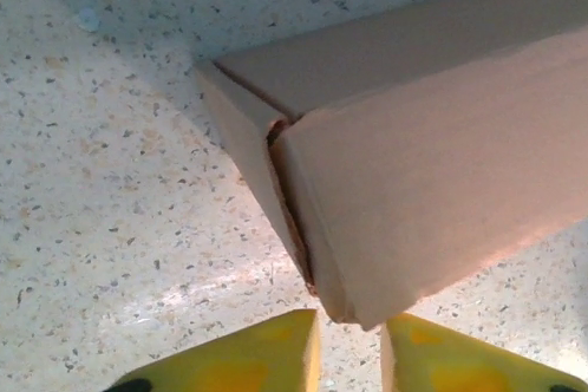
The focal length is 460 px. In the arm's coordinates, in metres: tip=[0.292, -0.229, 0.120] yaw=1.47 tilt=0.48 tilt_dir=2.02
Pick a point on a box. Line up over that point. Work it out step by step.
Box: pixel (412, 143)
Where the gripper would land: (244, 195)
Error right in the image ≈ 0.009 m
Error up in the image ≈ 0.040 m
Image right, in the arm's axes = (cos(yaw), sin(yaw)) = (cos(1.47), sin(1.47)) = (0.101, 0.995)
Image up, in the arm's axes = (-sin(yaw), cos(yaw)) = (-0.995, 0.101)
Move = error right * image right + error up * image up = 0.009 * (0.101, 0.995) + 0.040 * (-0.995, 0.101) = (-0.039, 0.013) m
Target = tip + move = (0.292, -0.229) + (-0.039, 0.013) = (0.253, -0.216) m
Length of the move = sqrt((-0.039)^2 + 0.013^2) = 0.041 m
Lined up before the move (within 0.02 m)? 0.041 >= 0.02, so no
